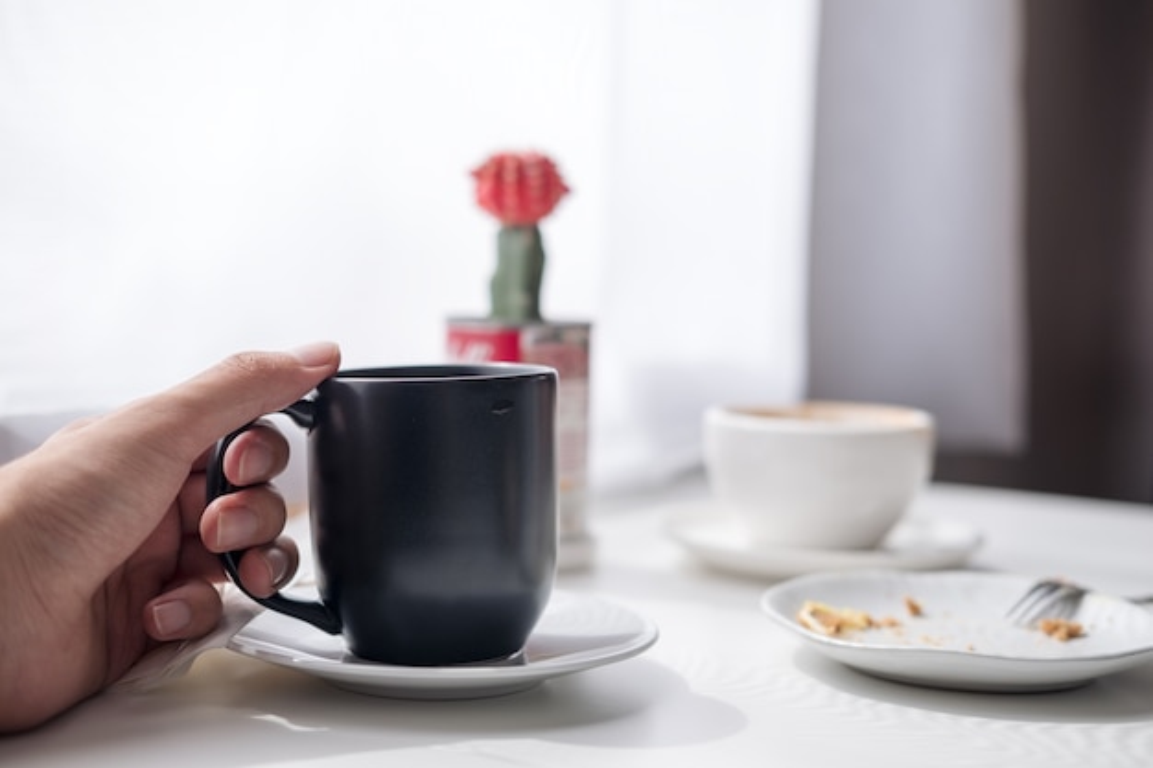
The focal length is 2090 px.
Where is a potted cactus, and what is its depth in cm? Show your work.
Pixel: (525, 321)
Endpoints: (503, 151), (581, 564)
Span in pixels = sqrt((581 - 503)^2 + (564 - 151)^2) = 420 px
Real span ≈ 19.7 cm
Depth = focal length * real span / span in pixels = 2090 * 19.7 / 420 = 98.0 cm
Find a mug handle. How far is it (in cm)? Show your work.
Pixel: (232, 558)
Endpoints: (242, 428), (293, 617)
Span in pixels = sqrt((293 - 242)^2 + (617 - 428)^2) = 196 px
Real span ≈ 6.7 cm
Depth = focal length * real span / span in pixels = 2090 * 6.7 / 196 = 71.4 cm
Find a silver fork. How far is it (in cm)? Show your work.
Pixel: (1047, 601)
Endpoints: (1006, 616), (1087, 590)
Span in pixels = sqrt((1087 - 1006)^2 + (616 - 590)^2) = 85 px
Real span ≈ 3.4 cm
Depth = focal length * real span / span in pixels = 2090 * 3.4 / 85 = 83.6 cm
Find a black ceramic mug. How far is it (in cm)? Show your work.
Pixel: (426, 511)
Endpoints: (404, 662), (448, 367)
Span in pixels = sqrt((448 - 404)^2 + (662 - 367)^2) = 298 px
Real span ≈ 10.0 cm
Depth = focal length * real span / span in pixels = 2090 * 10.0 / 298 = 70.1 cm
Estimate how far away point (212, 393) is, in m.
0.686
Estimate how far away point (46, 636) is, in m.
0.670
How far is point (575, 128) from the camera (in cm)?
122.7
